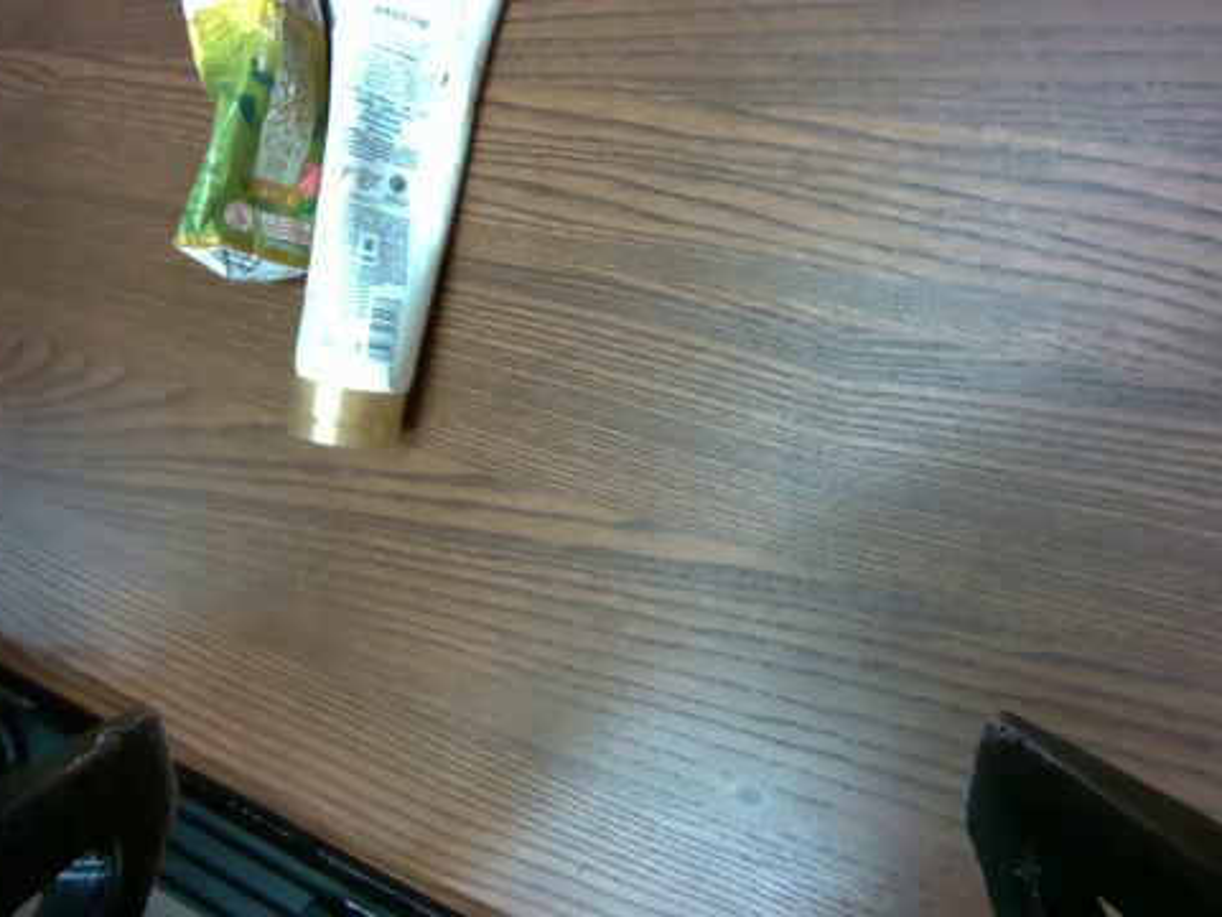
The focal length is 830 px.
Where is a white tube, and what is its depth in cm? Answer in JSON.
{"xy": [406, 42], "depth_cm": 32.3}
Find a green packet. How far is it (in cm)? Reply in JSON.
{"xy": [248, 189], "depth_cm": 35.3}
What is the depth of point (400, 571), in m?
0.385
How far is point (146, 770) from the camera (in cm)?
9.1
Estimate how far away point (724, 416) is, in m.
0.319
